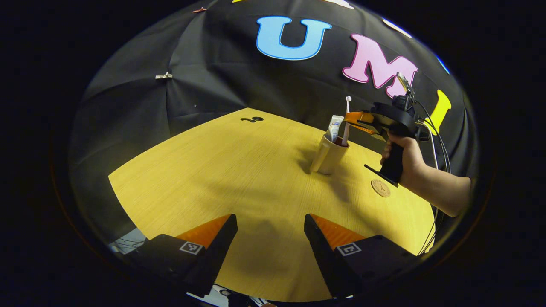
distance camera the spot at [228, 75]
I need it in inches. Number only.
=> 21.8
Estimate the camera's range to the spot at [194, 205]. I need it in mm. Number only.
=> 197
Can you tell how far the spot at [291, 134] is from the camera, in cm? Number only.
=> 51.2
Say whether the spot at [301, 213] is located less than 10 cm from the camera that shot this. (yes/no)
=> No
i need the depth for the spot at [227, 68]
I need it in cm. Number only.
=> 52.8
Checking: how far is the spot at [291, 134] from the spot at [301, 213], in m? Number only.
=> 0.353
